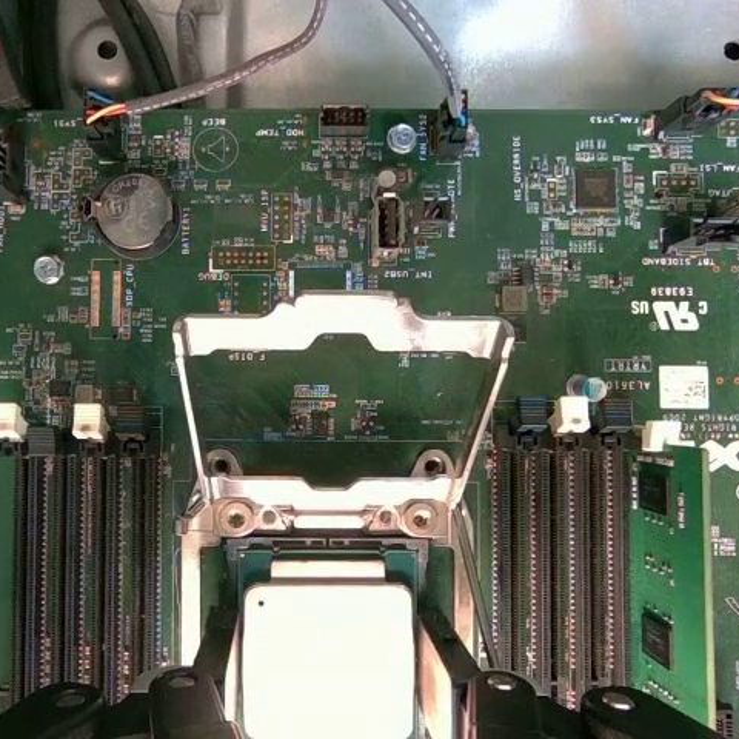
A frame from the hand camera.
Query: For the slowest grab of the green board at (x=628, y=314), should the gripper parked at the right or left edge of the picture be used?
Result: Left
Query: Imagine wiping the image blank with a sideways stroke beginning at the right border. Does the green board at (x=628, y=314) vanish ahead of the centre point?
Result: Yes
